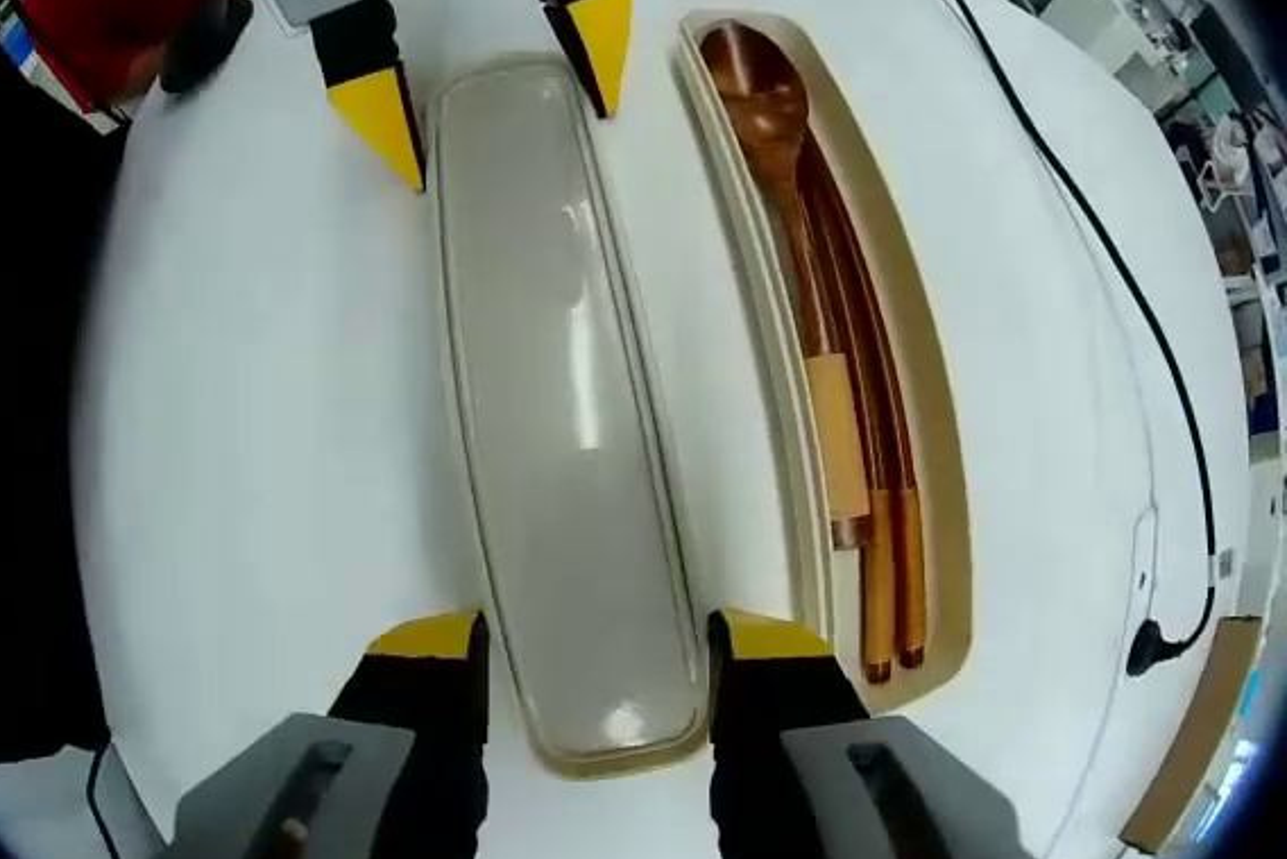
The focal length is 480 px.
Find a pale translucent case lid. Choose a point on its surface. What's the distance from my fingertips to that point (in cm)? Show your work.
Where the fingertips would meet: at (627, 597), depth ≈ 12.8 cm
Pale translucent case lid: at (590, 615), depth ≈ 11.7 cm
Forward = object depth - fingertip depth = 11.7 - 12.8 = -1.1 cm
Right of the fingertips ≈ -1.1 cm
Down from the fingertips ≈ 0.1 cm
Distance = √(forward² + right² + down²) = √((-1.1)² + (-1.1)² + 0.1²) = 1.6 cm
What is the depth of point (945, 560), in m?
0.104
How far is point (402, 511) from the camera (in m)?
0.126
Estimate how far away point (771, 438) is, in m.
0.127
